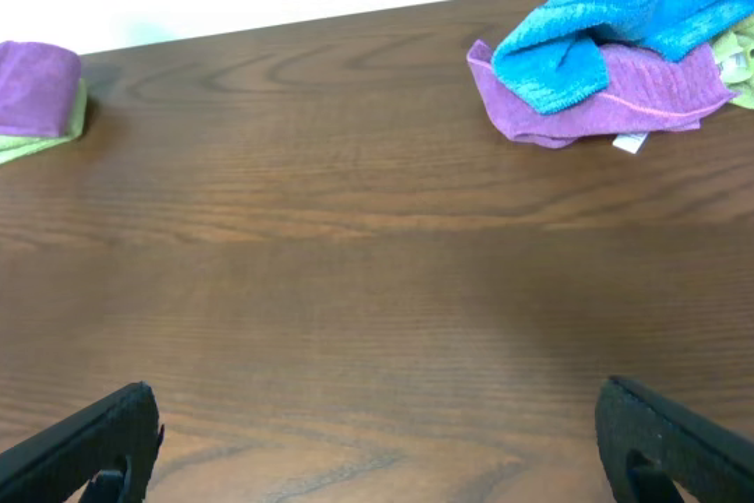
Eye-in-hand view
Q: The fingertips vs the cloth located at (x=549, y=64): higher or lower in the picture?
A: The fingertips are lower in the picture.
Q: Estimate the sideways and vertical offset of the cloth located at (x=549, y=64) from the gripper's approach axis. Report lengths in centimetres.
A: Shift 14.9 cm to the right and 5.5 cm up.
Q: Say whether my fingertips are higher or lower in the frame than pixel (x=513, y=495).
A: In the frame, the fingertips appear higher than pixel (x=513, y=495).
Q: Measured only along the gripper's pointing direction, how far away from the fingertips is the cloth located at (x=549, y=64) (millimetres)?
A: 334 mm along the approach axis.
